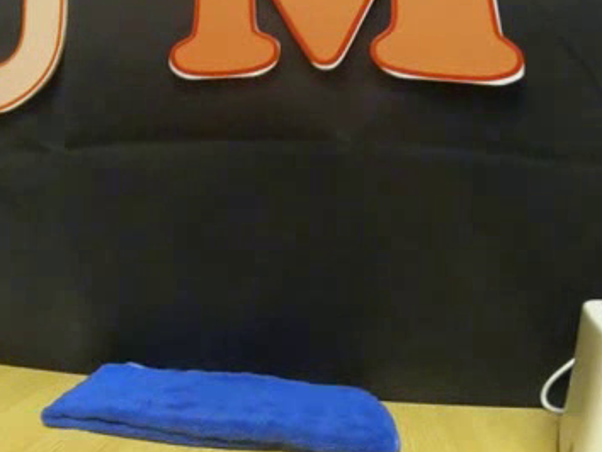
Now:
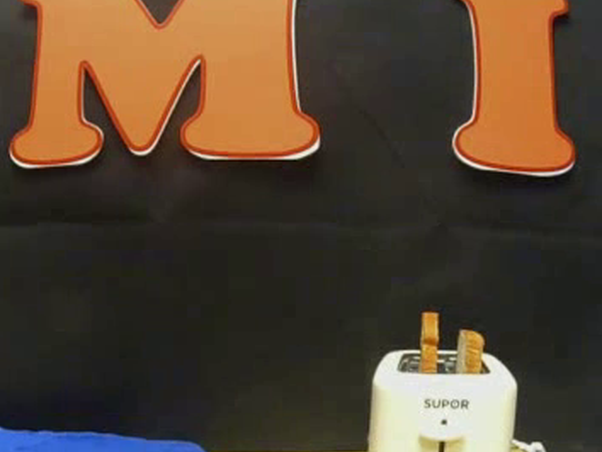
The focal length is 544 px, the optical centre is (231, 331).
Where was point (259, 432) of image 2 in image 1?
[441, 382]
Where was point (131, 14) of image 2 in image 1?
out of view
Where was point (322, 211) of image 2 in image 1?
[522, 145]
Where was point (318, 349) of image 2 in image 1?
[507, 295]
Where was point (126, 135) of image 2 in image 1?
[308, 47]
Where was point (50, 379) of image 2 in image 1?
[208, 314]
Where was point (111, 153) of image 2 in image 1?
[290, 67]
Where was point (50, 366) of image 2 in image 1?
[209, 299]
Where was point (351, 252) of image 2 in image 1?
[553, 191]
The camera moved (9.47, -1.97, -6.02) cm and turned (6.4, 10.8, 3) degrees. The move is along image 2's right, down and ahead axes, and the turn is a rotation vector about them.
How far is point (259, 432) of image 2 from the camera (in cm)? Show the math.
Match in image 1: (441, 382)
Lens distortion: too large to triangulate
Estimated depth ≈ 69.2 cm
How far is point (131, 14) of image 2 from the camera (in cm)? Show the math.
Match in image 1: out of view, so can't triangulate
Estimated depth ≈ 59.2 cm
